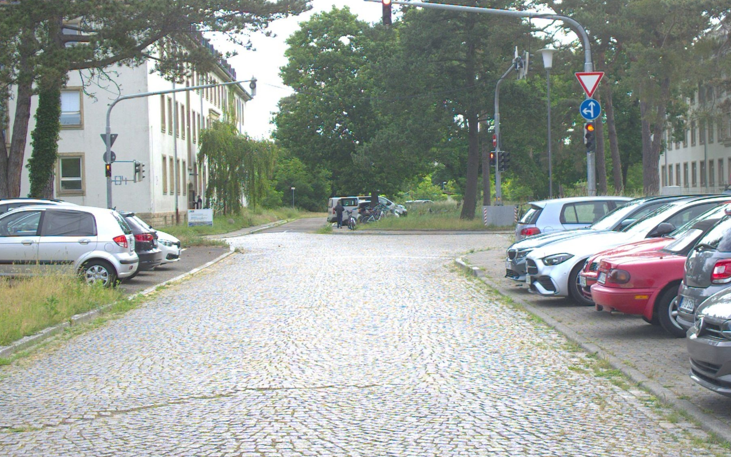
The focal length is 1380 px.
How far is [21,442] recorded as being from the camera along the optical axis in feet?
29.2

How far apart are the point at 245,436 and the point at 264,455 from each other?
0.66 meters

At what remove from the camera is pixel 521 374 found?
1207 cm

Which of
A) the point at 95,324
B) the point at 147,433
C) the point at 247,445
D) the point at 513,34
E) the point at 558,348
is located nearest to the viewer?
the point at 247,445

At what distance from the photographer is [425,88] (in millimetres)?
67161

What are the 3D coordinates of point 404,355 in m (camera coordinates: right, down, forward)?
(0.38, 1.21, 13.34)

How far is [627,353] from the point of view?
44.3ft

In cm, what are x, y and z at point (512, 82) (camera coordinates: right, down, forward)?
(693, -681, 6508)

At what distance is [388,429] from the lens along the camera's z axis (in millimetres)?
8987

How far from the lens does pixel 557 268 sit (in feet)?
63.3

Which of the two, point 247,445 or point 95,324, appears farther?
point 95,324

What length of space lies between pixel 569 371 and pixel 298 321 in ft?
17.1

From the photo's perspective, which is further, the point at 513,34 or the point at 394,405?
the point at 513,34

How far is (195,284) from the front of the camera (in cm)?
2636

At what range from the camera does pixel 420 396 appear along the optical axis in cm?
1048

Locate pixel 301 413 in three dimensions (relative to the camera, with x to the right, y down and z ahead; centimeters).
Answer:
(-45, 129, 968)

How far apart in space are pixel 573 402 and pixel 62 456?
12.8 feet

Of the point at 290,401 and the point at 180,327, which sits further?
the point at 180,327

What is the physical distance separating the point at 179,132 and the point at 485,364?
68.0 m

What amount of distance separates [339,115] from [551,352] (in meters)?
65.4

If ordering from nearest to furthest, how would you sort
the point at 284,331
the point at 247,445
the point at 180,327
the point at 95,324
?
the point at 247,445 → the point at 284,331 → the point at 180,327 → the point at 95,324

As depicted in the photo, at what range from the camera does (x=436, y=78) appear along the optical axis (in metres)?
65.0

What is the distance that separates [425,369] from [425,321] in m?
4.69
